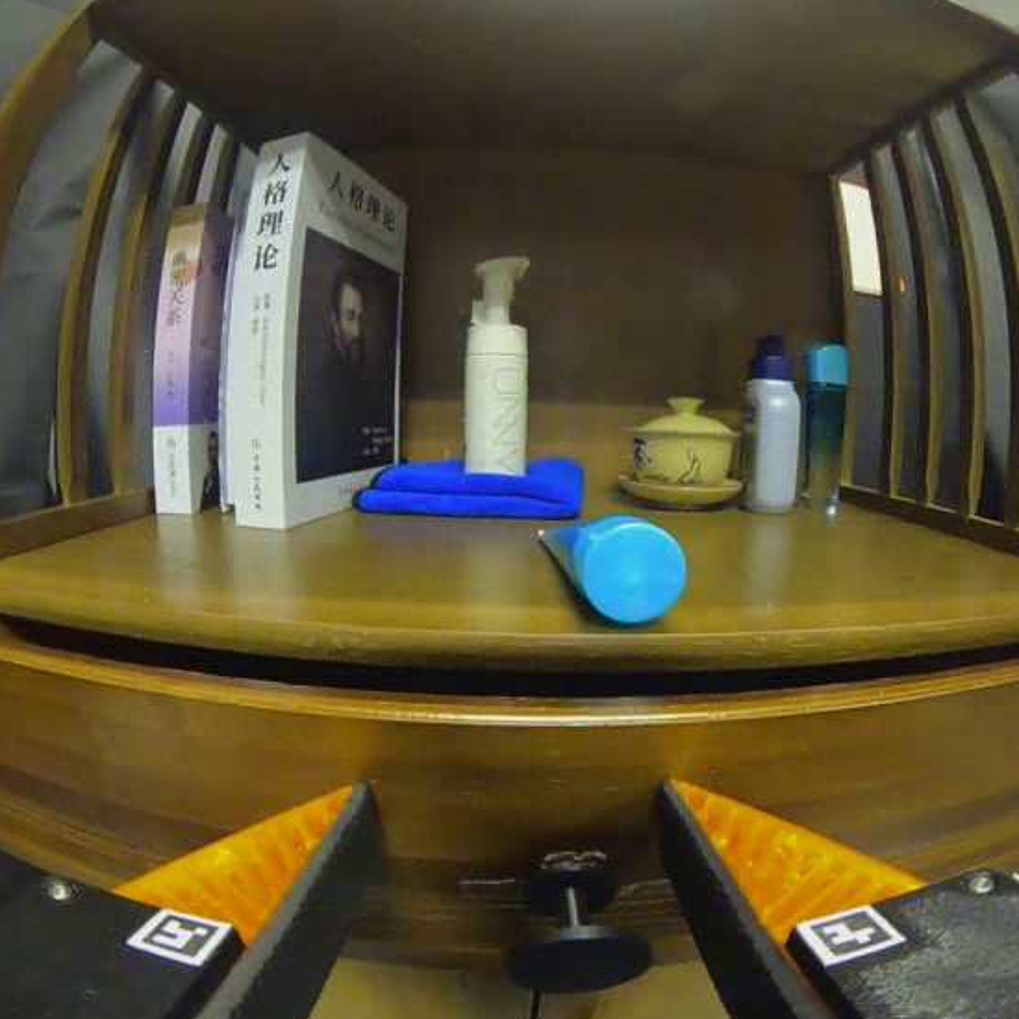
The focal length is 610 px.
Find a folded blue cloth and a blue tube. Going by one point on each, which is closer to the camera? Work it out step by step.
Folded blue cloth: at (475, 488), depth ≈ 36.7 cm
Blue tube: at (617, 566), depth ≈ 17.5 cm
Comparison: 17.5 < 36.7
Answer: blue tube
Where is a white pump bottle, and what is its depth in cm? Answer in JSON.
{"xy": [497, 371], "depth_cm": 39.4}
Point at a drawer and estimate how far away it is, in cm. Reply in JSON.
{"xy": [204, 753], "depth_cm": 13.9}
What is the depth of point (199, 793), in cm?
14.2
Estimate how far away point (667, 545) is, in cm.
17.3
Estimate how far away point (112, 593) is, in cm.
18.8
